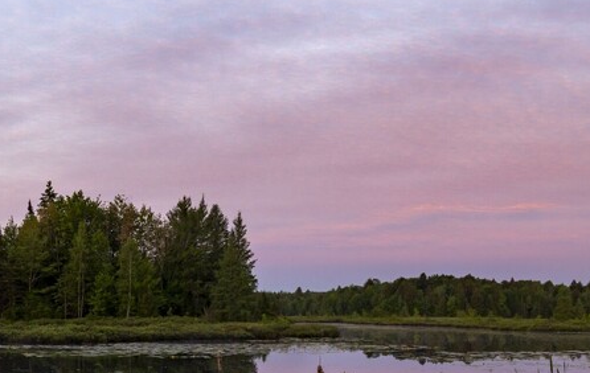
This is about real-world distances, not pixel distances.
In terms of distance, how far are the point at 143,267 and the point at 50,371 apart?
40.0m

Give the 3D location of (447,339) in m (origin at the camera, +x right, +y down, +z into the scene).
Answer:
(10.49, 10.58, 54.32)

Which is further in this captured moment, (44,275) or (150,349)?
(44,275)

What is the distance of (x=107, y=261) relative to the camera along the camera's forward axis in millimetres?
72701

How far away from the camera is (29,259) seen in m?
67.9

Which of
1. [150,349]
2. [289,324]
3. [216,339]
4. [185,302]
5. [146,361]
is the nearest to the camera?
[146,361]

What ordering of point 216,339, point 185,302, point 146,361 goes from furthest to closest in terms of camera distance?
point 185,302, point 216,339, point 146,361

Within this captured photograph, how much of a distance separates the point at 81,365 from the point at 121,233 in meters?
47.5

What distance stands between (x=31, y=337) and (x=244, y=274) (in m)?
26.6

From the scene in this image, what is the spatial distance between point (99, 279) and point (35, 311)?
20.3 ft

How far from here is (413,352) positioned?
4138 centimetres

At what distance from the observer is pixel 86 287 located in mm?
69313

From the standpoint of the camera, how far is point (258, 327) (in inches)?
2240

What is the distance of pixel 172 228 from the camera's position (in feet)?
255

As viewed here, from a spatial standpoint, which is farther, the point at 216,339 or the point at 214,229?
the point at 214,229

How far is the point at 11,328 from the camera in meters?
51.2

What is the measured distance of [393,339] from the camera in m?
54.6

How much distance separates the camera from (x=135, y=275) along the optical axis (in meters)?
68.1

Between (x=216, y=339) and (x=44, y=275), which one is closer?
(x=216, y=339)

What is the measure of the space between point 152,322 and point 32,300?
1368 centimetres

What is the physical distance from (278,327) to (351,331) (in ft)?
37.9

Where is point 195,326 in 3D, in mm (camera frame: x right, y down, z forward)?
(-7381, 10316, 56579)

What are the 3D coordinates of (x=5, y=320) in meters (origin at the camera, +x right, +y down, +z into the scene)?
(-22.82, 10.63, 59.46)
